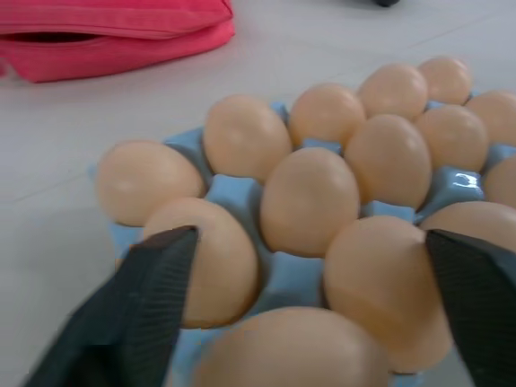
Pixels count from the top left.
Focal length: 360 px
grip width for the tan egg @ [378, 277] - 3 centimeters
longest extent of the tan egg @ [378, 277] - 5 centimeters
